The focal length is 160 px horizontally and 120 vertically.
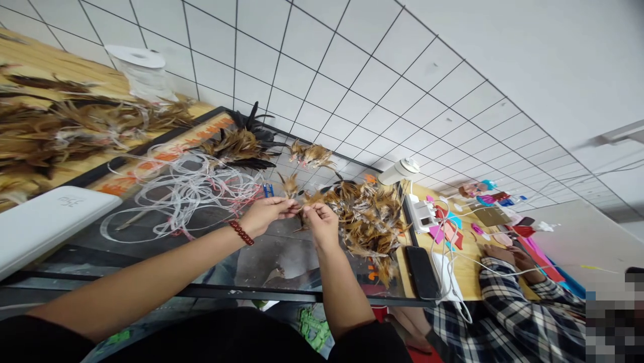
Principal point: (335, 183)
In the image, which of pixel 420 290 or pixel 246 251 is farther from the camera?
pixel 246 251

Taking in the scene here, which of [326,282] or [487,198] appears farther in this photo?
[487,198]

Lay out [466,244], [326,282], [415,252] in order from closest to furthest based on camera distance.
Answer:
[326,282] → [415,252] → [466,244]

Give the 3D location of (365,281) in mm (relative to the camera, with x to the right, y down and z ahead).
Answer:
(71, 310, 379)

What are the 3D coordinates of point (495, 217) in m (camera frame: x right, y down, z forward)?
(0.926, 0.265, 0.918)

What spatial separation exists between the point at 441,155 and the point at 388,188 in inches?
11.27

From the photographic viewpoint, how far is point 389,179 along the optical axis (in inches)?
26.57

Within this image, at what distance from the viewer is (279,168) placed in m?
0.819

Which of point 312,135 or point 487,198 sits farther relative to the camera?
point 487,198

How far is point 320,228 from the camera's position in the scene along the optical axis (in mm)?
304

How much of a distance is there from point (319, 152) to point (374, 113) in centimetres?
24.4

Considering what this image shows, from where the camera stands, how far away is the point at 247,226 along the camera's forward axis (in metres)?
0.264

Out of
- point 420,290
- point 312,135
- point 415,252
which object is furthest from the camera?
point 312,135

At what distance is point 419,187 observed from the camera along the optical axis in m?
0.899

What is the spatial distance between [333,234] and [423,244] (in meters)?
0.409

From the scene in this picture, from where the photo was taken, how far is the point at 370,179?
0.664 meters

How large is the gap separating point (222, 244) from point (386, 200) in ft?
1.253

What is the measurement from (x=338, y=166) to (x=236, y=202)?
501 mm

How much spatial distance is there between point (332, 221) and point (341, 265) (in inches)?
4.10

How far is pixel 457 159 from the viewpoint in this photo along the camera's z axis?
27.13 inches

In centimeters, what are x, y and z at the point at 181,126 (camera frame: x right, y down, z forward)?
(-38.8, -19.0, 40.1)

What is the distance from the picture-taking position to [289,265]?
0.966 metres

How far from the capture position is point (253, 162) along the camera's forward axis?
39.1 centimetres
